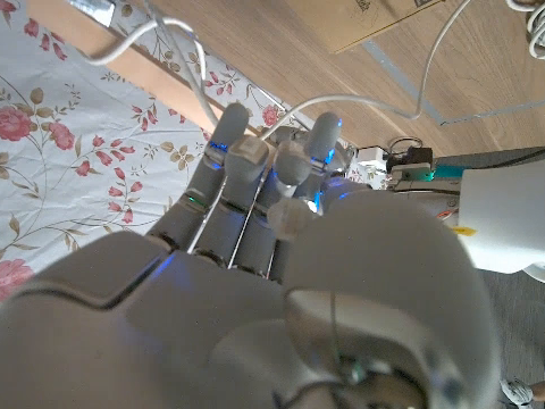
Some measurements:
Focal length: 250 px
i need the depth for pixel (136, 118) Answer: 485 millimeters
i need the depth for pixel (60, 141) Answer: 417 millimeters
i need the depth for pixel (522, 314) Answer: 1456 millimeters
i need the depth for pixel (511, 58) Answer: 441 millimeters
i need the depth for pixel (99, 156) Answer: 450 millimeters
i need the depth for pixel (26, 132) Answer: 390 millimeters
